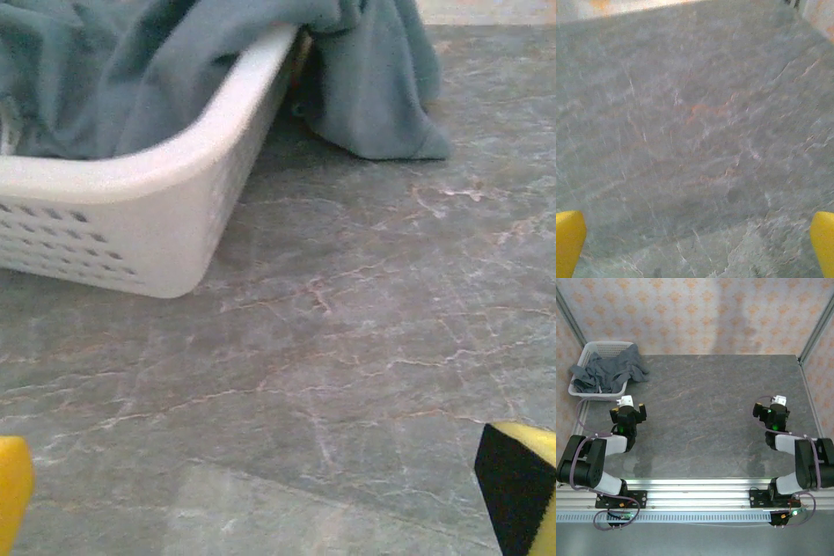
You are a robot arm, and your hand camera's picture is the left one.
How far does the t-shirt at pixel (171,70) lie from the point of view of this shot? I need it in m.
0.173
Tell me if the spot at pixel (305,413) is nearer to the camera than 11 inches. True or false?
true
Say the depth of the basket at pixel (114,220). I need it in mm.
143
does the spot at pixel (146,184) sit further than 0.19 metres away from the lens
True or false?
false
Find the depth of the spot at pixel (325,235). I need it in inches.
9.5
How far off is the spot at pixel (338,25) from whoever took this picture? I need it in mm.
195
